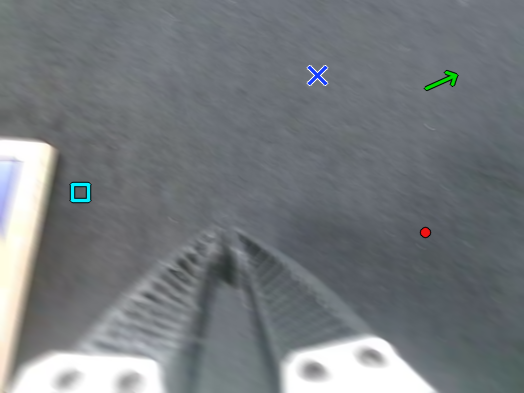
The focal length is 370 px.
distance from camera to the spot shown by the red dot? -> Close to 172 mm.
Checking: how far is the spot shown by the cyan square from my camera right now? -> That's 174 mm.
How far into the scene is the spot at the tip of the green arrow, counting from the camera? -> Roughly 194 mm.
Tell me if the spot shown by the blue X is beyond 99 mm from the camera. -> yes
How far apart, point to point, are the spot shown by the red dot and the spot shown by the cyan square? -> It comes to 161 mm.
